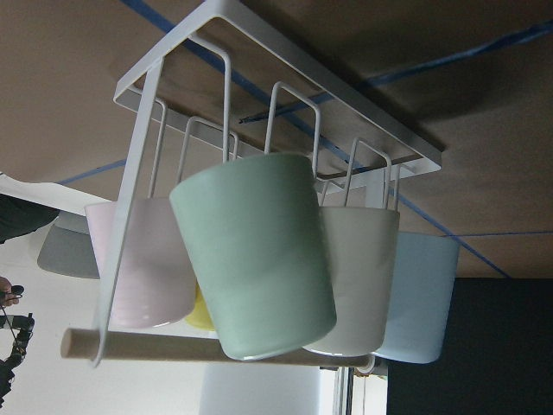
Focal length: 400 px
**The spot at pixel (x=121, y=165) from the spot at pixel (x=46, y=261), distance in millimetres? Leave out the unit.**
2016

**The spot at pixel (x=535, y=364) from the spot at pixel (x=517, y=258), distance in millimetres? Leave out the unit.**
268

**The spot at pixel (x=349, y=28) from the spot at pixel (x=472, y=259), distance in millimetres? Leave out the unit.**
645

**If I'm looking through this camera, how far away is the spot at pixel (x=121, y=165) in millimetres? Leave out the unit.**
454

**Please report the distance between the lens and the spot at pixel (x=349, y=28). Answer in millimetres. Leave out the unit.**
209

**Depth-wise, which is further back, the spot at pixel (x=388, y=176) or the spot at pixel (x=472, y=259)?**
spot at pixel (x=472, y=259)

